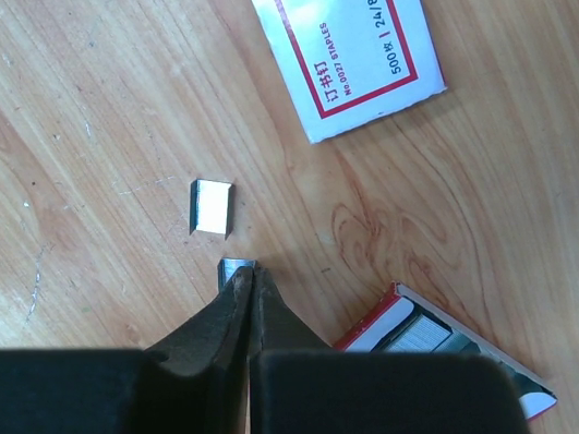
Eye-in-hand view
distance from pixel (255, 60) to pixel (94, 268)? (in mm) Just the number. 98
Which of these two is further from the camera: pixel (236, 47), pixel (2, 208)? pixel (2, 208)
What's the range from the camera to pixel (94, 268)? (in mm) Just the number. 158
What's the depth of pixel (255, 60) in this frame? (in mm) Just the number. 125
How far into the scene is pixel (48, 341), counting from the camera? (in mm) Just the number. 175
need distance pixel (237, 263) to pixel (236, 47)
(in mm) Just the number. 71
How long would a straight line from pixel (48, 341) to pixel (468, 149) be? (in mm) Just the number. 178
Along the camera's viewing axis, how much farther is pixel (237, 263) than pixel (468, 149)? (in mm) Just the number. 22
